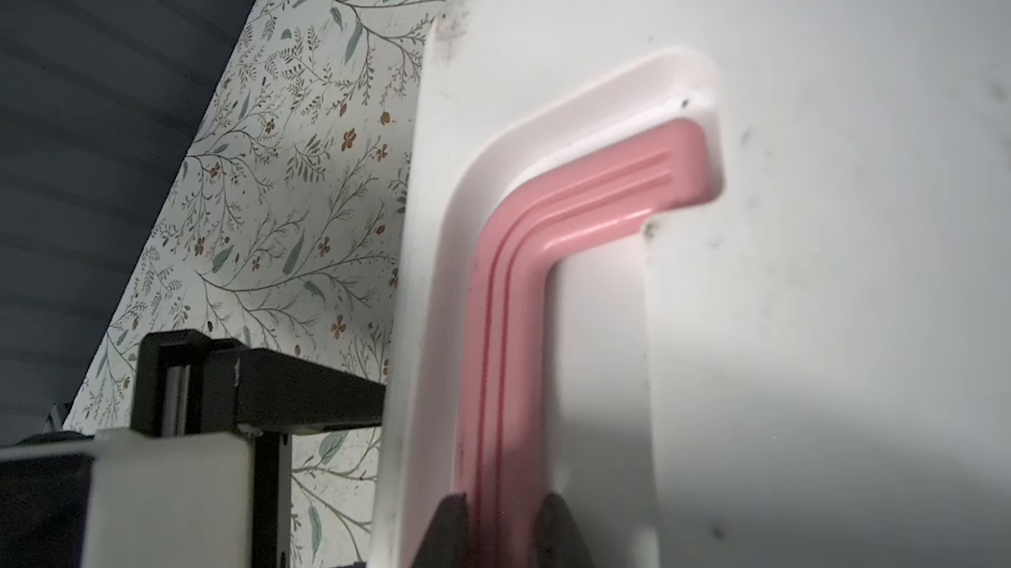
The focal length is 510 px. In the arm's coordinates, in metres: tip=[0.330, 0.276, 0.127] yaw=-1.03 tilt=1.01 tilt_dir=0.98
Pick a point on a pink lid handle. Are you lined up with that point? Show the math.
Pink lid handle: at (510, 277)
Where the gripper would land if lowered straight down: (496, 525)
Error right in the picture ≈ 0.006 m
Error up in the picture ≈ 0.043 m
Picture right, in the arm's axes = (cos(yaw), sin(yaw)) = (cos(-1.03), sin(-1.03)) = (0.515, -0.857)
Picture up, in the arm's axes = (-sin(yaw), cos(yaw)) = (0.857, 0.515)
Move = error right × picture right + error up × picture up = 0.006 × (0.515, -0.857) + 0.043 × (0.857, 0.515) = (0.040, 0.017) m
Target = tip + move = (0.330, 0.276) + (0.040, 0.017) = (0.370, 0.293) m
Distance to move = √(0.040² + 0.017²) = 0.043 m
Lined up (within 0.02 m)? 0.043 ≥ 0.02, so no
